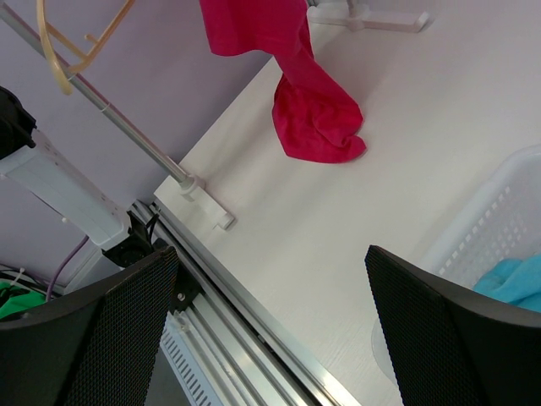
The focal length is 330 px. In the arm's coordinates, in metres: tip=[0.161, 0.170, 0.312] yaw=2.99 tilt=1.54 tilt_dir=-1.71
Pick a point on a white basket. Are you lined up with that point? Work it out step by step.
White basket: pixel (496, 227)
Going straight down, the gripper lands at: (415, 371)
Gap right in the image ≈ 0.122 m
Gap up in the image ≈ 0.107 m
Image right, in the arm's axes = (cos(yaw), sin(yaw)) = (cos(2.99), sin(2.99)) = (-0.989, 0.151)
Image up, in the arm's axes = (-sin(yaw), cos(yaw)) = (-0.151, -0.989)
Move = gap right × image right + gap up × image up = 0.122 × (-0.989, 0.151) + 0.107 × (-0.151, -0.989) = (-0.137, -0.087) m
New position = tip + move = (0.161, 0.170) + (-0.137, -0.087) = (0.024, 0.083) m
Length of the move = √((-0.137)² + (-0.087)²) = 0.162 m
Lined up (within 0.02 m)? 0.162 ≥ 0.02, so no
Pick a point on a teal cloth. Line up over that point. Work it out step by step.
Teal cloth: pixel (513, 282)
Going straight down, the gripper lands at: (415, 371)
Gap right in the image ≈ 0.116 m
Gap up in the image ≈ 0.054 m
Image right, in the arm's axes = (cos(yaw), sin(yaw)) = (cos(2.99), sin(2.99)) = (-0.989, 0.151)
Image up, in the arm's axes = (-sin(yaw), cos(yaw)) = (-0.151, -0.989)
Move = gap right × image right + gap up × image up = 0.116 × (-0.989, 0.151) + 0.054 × (-0.151, -0.989) = (-0.123, -0.036) m
New position = tip + move = (0.161, 0.170) + (-0.123, -0.036) = (0.038, 0.134) m
Length of the move = √((-0.123)² + (-0.036)²) = 0.128 m
Already lined up (within 0.02 m)? 0.128 ≥ 0.02, so no
